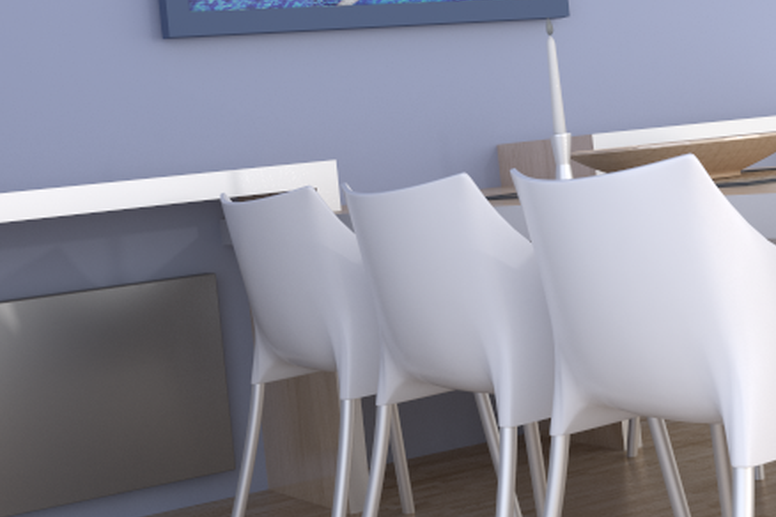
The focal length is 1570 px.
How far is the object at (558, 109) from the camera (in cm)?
298.6
